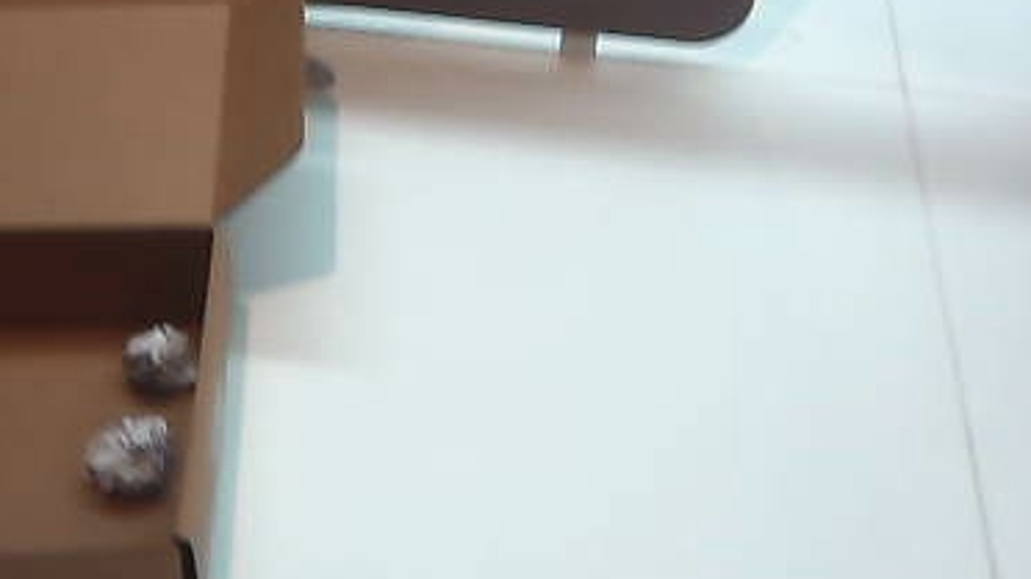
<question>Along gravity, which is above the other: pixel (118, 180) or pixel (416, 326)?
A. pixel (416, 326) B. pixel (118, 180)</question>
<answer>B.</answer>
